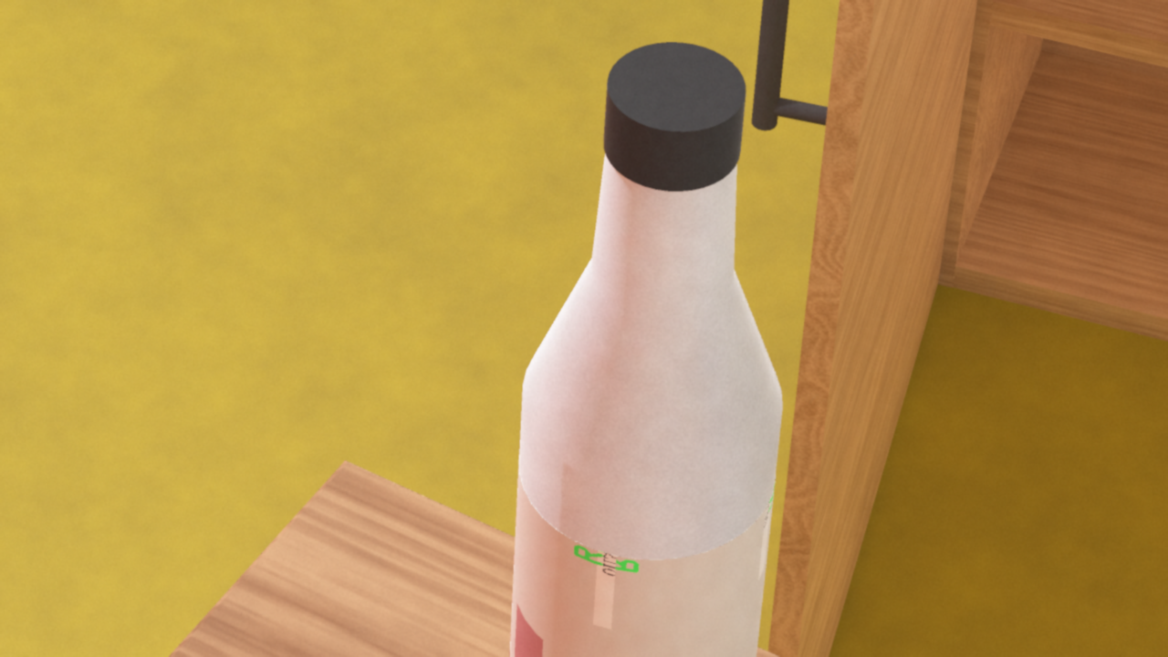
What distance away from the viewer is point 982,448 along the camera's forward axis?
87.15 inches

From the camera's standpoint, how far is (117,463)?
2.177 metres

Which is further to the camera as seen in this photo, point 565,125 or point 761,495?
point 565,125

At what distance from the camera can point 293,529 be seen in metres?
1.121

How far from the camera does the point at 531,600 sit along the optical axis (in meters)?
0.991

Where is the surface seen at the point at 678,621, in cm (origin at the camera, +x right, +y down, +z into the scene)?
(2.2, 6.8, 97.6)

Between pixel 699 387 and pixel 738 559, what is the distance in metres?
0.055

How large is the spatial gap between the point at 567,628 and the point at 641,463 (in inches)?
2.38

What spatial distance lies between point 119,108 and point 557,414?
146.5 centimetres

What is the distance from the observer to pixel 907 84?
1877mm

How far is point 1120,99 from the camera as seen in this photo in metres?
2.404

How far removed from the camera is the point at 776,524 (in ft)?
7.107

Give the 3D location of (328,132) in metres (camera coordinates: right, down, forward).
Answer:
(-0.145, -0.111, 2.376)

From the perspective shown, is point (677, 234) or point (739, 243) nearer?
point (677, 234)

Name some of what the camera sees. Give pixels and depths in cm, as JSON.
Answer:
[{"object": "bottle", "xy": [651, 395], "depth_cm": 93.5}]

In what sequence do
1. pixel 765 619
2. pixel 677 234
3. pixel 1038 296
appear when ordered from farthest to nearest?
1. pixel 1038 296
2. pixel 765 619
3. pixel 677 234

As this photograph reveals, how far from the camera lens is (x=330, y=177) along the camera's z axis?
2.348m

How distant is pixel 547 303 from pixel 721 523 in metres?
1.324
